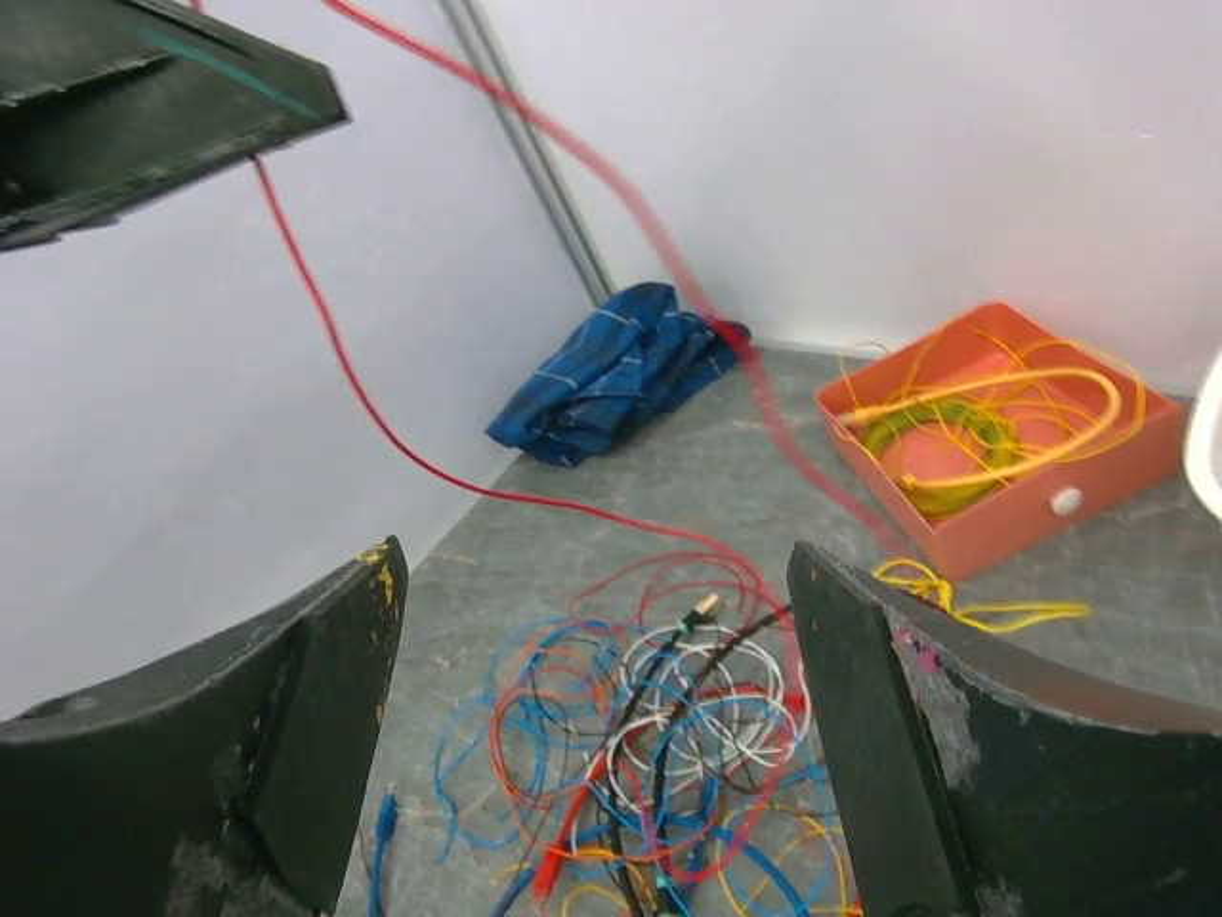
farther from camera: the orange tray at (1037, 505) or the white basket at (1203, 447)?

the orange tray

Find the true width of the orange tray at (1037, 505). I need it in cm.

~19.3 centimeters

